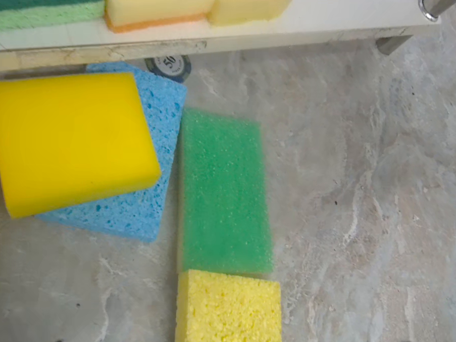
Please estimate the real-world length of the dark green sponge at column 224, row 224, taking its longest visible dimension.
4.5 in
